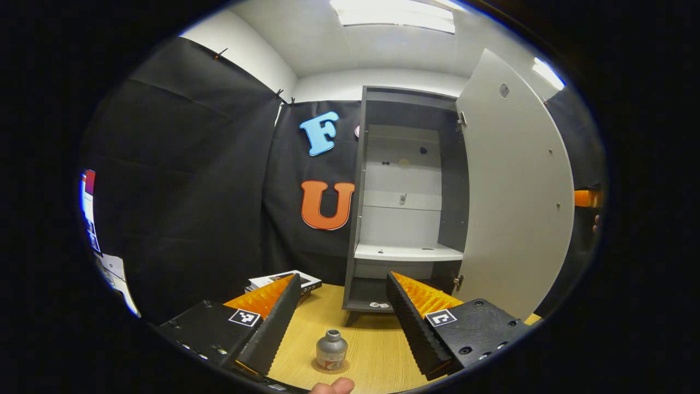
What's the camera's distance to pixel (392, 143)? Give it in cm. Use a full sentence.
The camera sees pixel (392, 143) at a depth of 70.4 centimetres.

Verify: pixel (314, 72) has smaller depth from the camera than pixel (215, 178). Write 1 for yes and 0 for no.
0

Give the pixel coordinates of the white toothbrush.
I don't see the white toothbrush anywhere in the frame.

